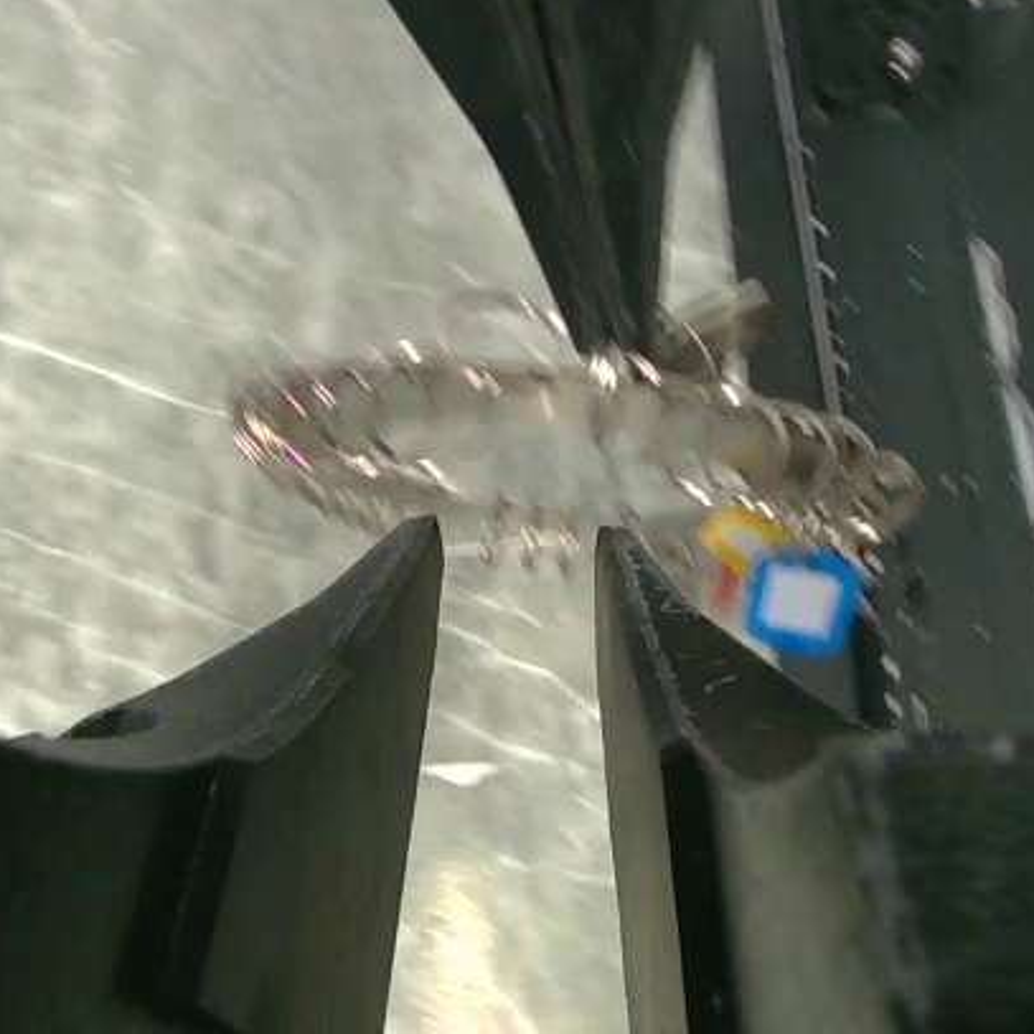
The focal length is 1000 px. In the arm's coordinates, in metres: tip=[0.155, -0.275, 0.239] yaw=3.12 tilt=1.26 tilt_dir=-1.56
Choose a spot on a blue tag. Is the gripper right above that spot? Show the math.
Blue tag: pixel (804, 590)
Going straight down, the gripper lands at: (605, 710)
Offset right in the image ≈ 0.051 m
Offset up in the image ≈ 0.007 m
Image right, in the arm's axes = (cos(yaw), sin(yaw)) = (cos(3.12), sin(3.12)) = (-1.000, 0.022)
Image up, in the arm's axes = (-sin(yaw), cos(yaw)) = (-0.022, -1.000)
Move = offset right × image right + offset up × image up = 0.051 × (-1.000, 0.022) + 0.007 × (-0.022, -1.000) = (-0.051, -0.006) m
New position = tip + move = (0.155, -0.275) + (-0.051, -0.006) = (0.104, -0.281) m
Length of the move = √((-0.051)² + (-0.006)²) = 0.051 m
Lined up (within 0.02 m)? 0.051 ≥ 0.02, so no
